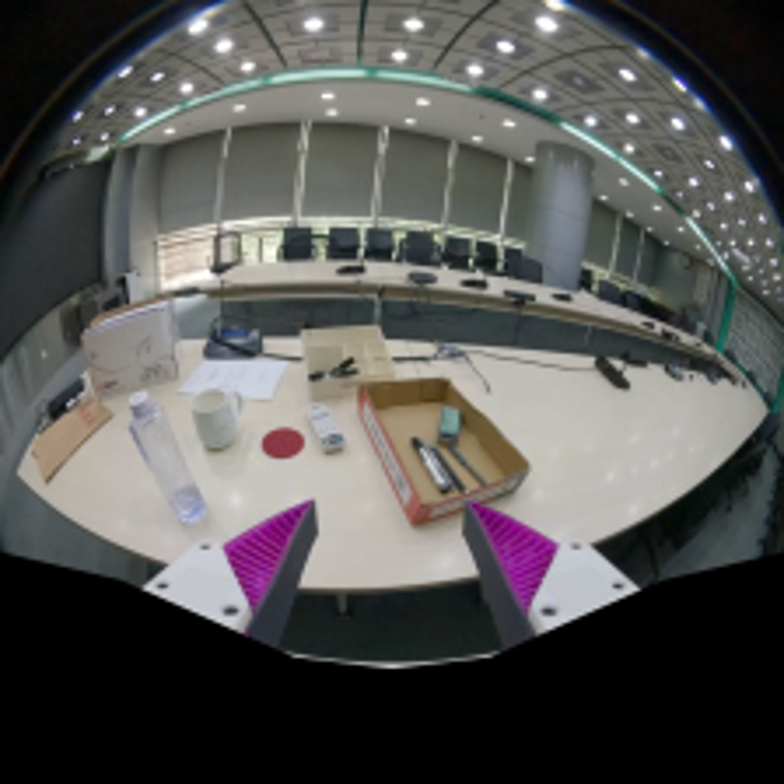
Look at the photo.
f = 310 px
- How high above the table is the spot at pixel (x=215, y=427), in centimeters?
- 6.7 cm
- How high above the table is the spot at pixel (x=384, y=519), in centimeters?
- 0.0 cm
